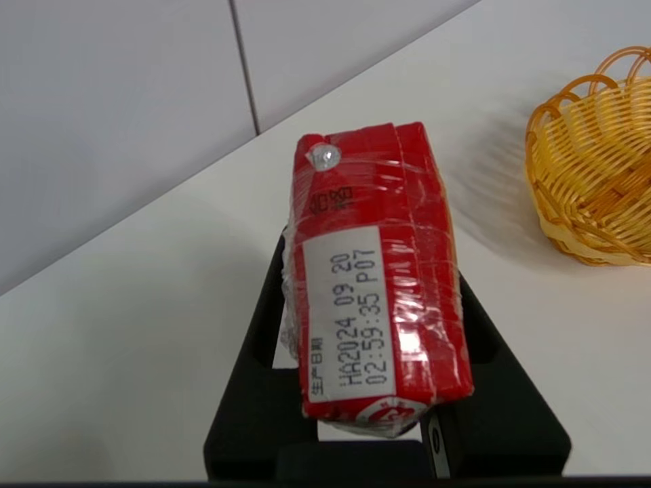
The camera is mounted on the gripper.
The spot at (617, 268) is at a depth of 9.7 inches.
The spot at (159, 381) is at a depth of 8.8 inches.
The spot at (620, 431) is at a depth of 7.8 inches.
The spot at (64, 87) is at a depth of 8.9 inches.
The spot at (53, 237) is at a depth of 10.7 inches.
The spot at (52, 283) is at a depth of 10.2 inches.
